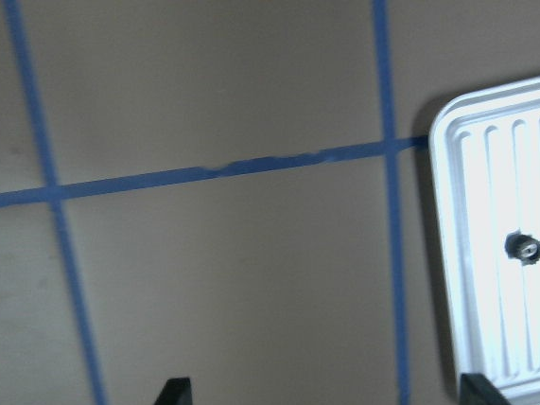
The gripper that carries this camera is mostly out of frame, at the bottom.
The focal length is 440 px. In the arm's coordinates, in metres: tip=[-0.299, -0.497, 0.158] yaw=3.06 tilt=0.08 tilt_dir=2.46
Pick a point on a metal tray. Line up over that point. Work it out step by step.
Metal tray: pixel (510, 144)
Going straight down, the gripper lands at: (292, 270)
Error right in the image ~ 0.158 m
Error up in the image ~ 0.088 m
Image right, in the arm's axes = (cos(yaw), sin(yaw)) = (cos(3.06), sin(3.06)) = (-0.997, 0.082)
Image up, in the arm's axes = (-sin(yaw), cos(yaw)) = (-0.082, -0.997)
Move = error right * image right + error up * image up = 0.158 * (-0.997, 0.082) + 0.088 * (-0.082, -0.997) = (-0.165, -0.075) m
Target = tip + move = (-0.299, -0.497) + (-0.165, -0.075) = (-0.464, -0.572) m
Length of the move = sqrt((-0.165)**2 + (-0.075)**2) = 0.181 m
Already lined up (within 0.02 m)? 0.181 >= 0.02, so no
